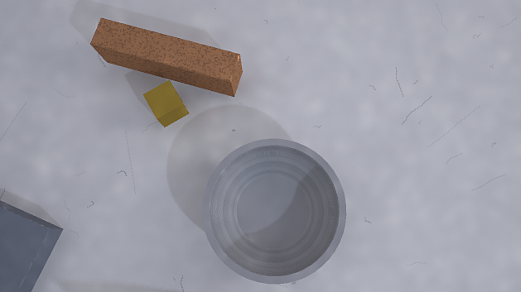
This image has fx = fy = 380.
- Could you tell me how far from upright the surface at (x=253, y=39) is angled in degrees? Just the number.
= 90
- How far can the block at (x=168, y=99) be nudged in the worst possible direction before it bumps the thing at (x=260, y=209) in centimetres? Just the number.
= 5.1
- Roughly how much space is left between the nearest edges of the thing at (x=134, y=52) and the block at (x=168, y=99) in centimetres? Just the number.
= 0.7
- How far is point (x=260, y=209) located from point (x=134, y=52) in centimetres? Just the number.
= 13.9
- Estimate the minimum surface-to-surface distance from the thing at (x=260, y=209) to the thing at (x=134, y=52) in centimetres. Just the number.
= 4.4
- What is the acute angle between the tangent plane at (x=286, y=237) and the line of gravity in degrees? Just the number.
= 90
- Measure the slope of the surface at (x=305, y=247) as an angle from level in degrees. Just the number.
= 41
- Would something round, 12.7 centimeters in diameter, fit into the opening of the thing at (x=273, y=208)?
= No
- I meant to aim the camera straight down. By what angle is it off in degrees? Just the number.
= 13
